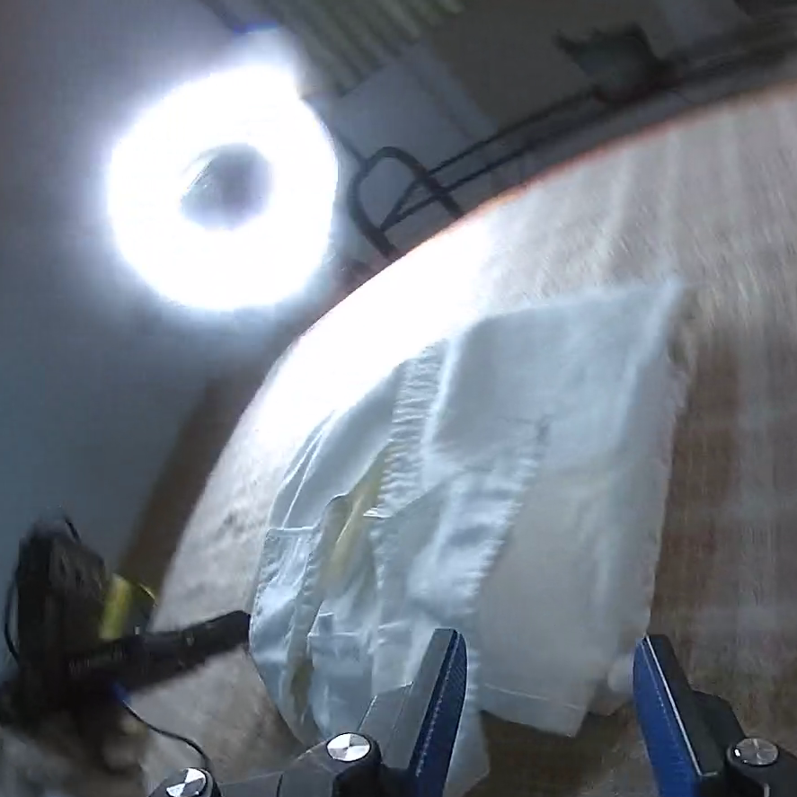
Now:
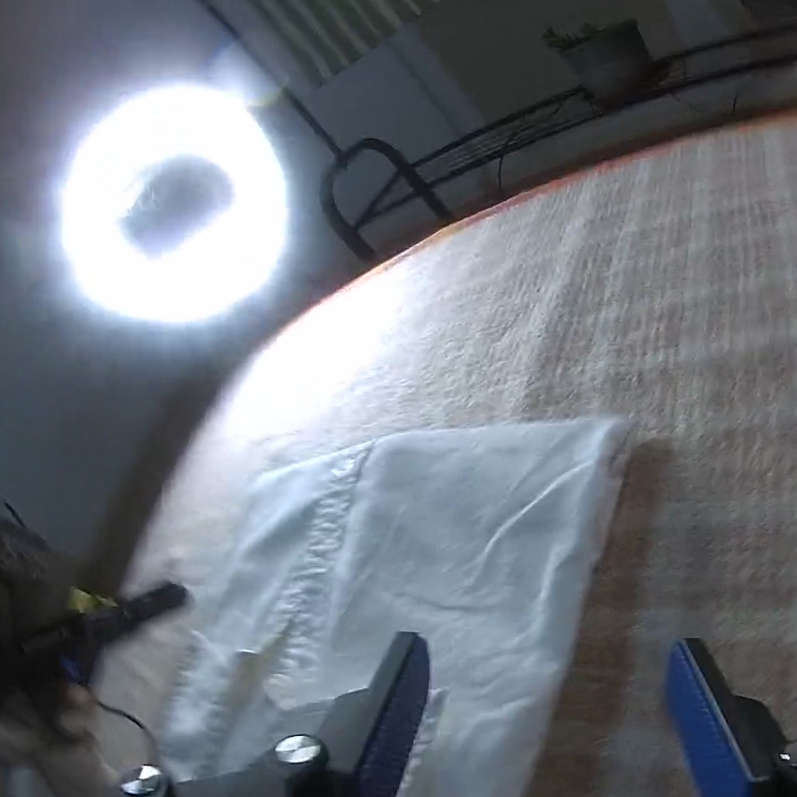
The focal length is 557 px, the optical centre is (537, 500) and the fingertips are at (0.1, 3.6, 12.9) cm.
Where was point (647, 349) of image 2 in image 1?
[704, 248]
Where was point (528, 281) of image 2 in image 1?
[587, 223]
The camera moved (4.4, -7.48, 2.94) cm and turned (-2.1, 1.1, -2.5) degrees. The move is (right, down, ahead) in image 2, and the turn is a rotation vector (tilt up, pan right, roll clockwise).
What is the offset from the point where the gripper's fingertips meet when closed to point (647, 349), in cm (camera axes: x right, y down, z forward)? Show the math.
In image 1: (704, 248)
Lens distortion: too large to triangulate
Estimated depth ≈ 24.3 cm
Right of the camera ≈ 5.0 cm
Down from the camera ≈ -6.9 cm
From the fingertips = (right, down, depth) − fingertips = (5.0, -6.9, 24.3) − (0.1, 3.6, 12.9) = (4.9, -10.5, 11.4) cm
Between the fingers? no
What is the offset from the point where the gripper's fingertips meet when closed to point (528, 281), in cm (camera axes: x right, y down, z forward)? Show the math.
In image 1: (587, 223)
Lens distortion: too large to triangulate
Estimated depth ≈ 33.0 cm
Right of the camera ≈ -0.5 cm
Down from the camera ≈ -13.7 cm
From the fingertips = (right, down, depth) − fingertips = (-0.5, -13.7, 33.0) − (0.1, 3.6, 12.9) = (-0.6, -17.3, 20.1) cm
Between the fingers? no
